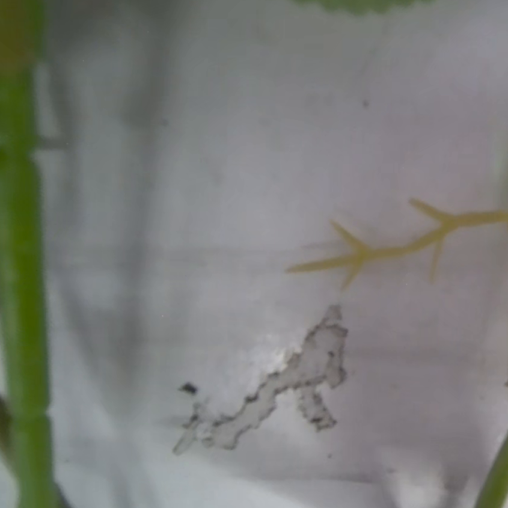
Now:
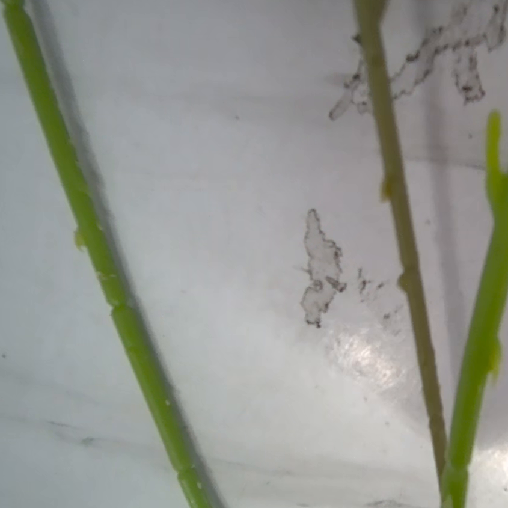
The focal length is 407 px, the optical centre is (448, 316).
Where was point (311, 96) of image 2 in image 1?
[148, 437]
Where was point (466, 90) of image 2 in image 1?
[316, 421]
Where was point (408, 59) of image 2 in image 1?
[248, 400]
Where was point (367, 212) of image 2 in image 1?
out of view
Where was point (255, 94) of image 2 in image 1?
[83, 439]
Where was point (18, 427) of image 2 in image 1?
out of view
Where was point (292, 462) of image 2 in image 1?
out of view
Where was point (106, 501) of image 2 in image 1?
out of view
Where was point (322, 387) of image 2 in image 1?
out of view
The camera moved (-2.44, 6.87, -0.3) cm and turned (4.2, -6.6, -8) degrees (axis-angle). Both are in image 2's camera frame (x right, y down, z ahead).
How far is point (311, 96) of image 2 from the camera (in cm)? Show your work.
Same point in image 1: (148, 437)
Lens distortion: small, but non-square pixels can throw off triangulation
Estimated depth ≈ 9.3 cm
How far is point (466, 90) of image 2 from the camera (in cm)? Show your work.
Same point in image 1: (316, 421)
Lens distortion: small, but non-square pixels can throw off triangulation
Estimated depth ≈ 8.8 cm
